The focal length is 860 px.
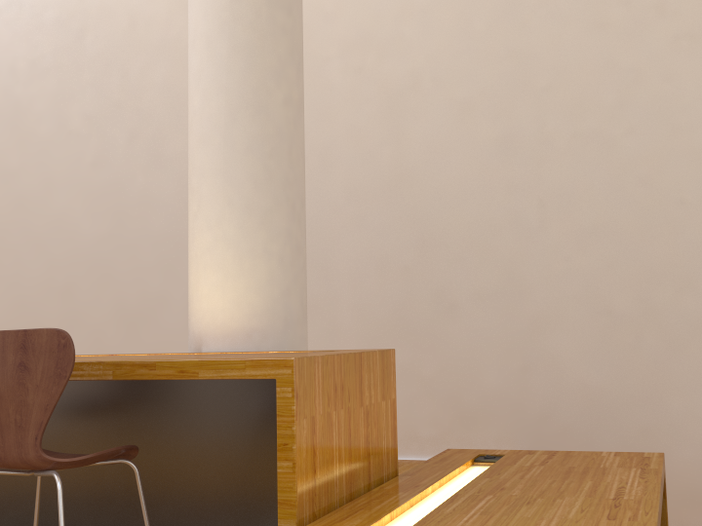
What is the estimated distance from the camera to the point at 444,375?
448cm

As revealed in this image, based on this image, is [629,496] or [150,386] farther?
[150,386]

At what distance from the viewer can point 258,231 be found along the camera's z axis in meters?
3.00

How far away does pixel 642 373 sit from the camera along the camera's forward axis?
4130mm

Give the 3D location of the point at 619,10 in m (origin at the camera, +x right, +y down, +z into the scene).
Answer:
(1.36, -1.28, 4.28)

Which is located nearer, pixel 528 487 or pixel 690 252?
pixel 528 487

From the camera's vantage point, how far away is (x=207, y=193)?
3.04m

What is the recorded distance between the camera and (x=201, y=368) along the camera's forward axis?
82.9 inches

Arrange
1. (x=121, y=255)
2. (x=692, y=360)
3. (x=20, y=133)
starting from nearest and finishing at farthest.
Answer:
1. (x=692, y=360)
2. (x=121, y=255)
3. (x=20, y=133)

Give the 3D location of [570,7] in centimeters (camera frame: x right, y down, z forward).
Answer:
(113, -132, 437)

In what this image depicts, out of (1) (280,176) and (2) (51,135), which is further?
(2) (51,135)

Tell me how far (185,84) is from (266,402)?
286 cm

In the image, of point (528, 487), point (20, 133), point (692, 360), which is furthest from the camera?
point (20, 133)

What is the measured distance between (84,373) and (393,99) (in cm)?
287

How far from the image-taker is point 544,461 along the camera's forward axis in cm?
281

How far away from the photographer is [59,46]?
550 centimetres

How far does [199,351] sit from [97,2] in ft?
10.7

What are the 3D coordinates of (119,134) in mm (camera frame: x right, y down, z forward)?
(-1402, -779, 5293)

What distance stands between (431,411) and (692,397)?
4.22ft

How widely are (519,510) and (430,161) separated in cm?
276

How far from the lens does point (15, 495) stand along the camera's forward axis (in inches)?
124

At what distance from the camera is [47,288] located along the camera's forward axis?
5.40 m

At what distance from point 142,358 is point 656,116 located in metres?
2.96
